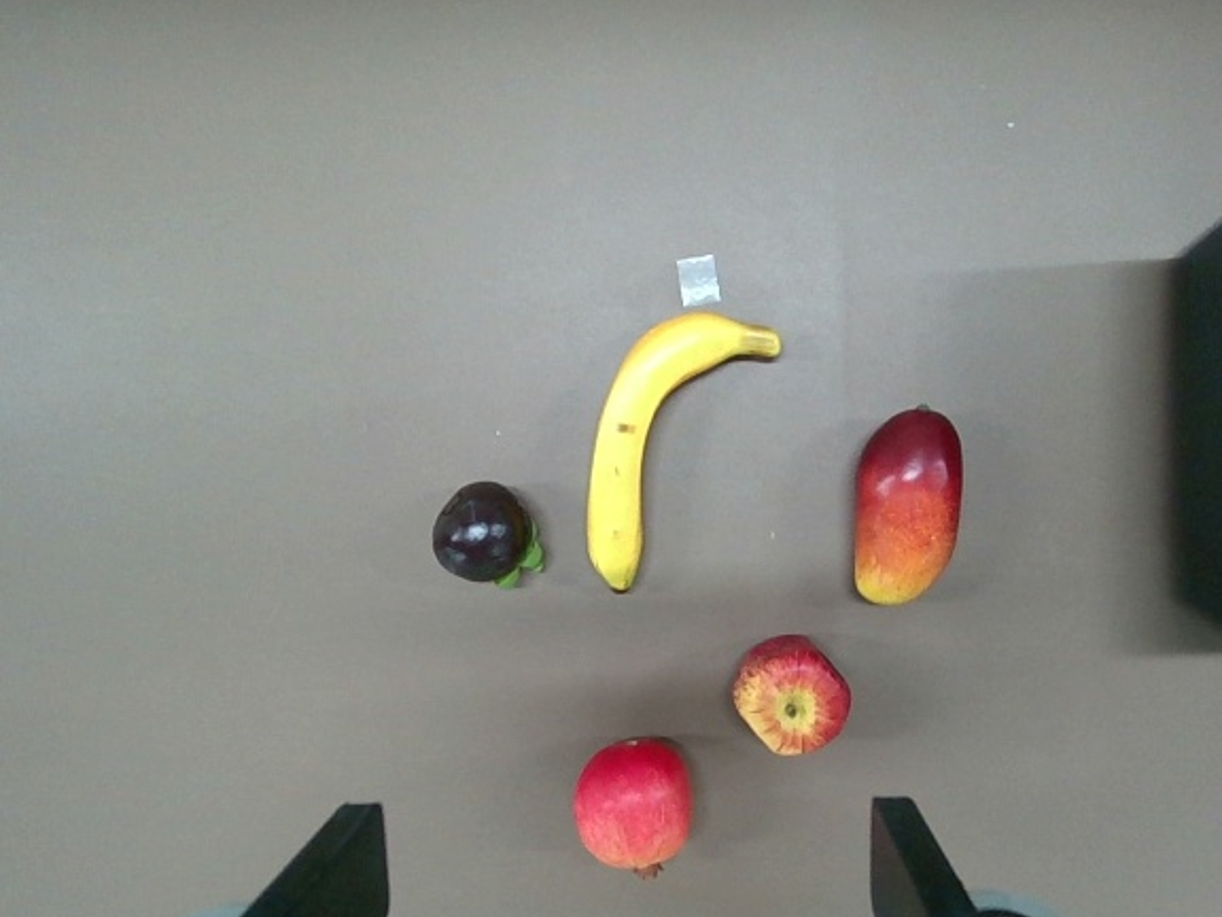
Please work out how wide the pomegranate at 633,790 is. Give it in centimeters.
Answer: Approximately 7.1 cm.
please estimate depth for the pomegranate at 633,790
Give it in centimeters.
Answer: 50.0 cm or so.
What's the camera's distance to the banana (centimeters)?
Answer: The depth is 49.3 cm.
